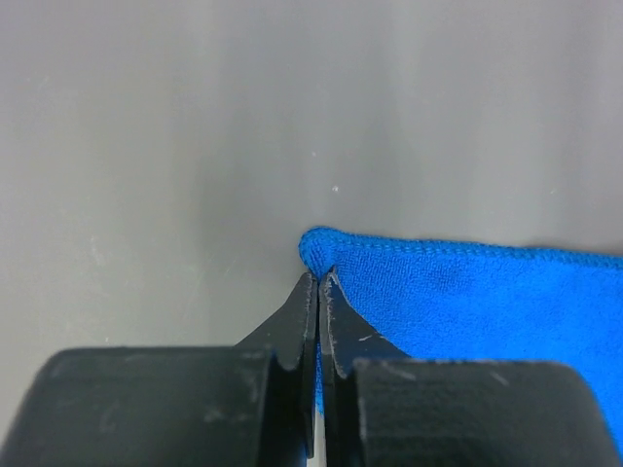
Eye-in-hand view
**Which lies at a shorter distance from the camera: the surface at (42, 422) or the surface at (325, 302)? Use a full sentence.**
Of the surface at (325, 302) and the surface at (42, 422), the one nearer the lens is the surface at (42, 422).

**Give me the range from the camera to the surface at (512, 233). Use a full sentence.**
In camera coordinates, the surface at (512, 233) has a depth of 0.157 m.

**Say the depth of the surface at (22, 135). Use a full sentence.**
From the viewpoint of this photo, the surface at (22, 135) is 0.133 m away.

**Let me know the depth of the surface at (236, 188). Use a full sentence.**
From the lens, the surface at (236, 188) is about 0.143 m away.

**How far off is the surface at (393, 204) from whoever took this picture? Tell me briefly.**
The surface at (393, 204) is at a depth of 0.150 m.

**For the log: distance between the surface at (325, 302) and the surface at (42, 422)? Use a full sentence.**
The distance separating the surface at (325, 302) and the surface at (42, 422) is roughly 0.084 m.

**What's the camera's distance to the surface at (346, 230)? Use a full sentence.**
Seen from the camera, the surface at (346, 230) lies at a depth of 0.150 m.

